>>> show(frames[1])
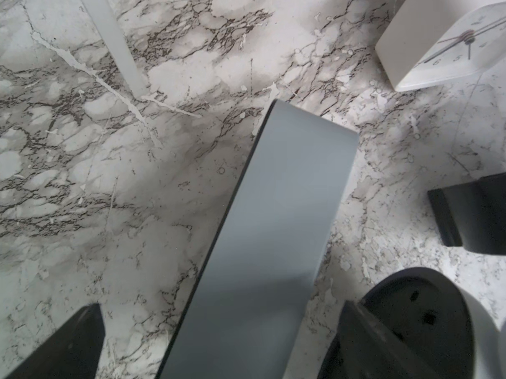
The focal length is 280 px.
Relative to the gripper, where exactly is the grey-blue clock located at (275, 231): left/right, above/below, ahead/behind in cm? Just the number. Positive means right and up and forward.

(2.3, 1.4, 2.5)

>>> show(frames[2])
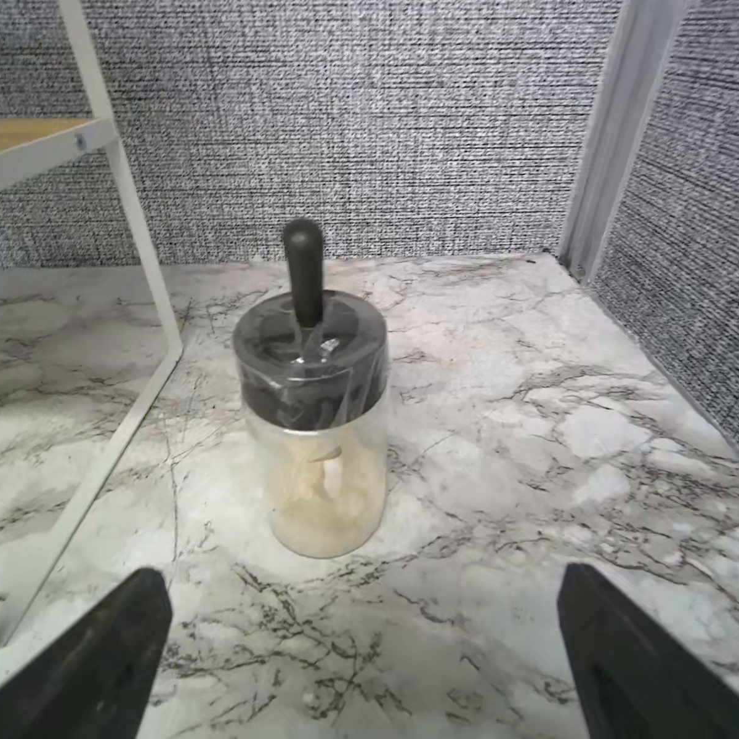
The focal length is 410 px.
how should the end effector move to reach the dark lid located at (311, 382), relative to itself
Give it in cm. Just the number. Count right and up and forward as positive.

(-2.0, 1.6, 6.4)

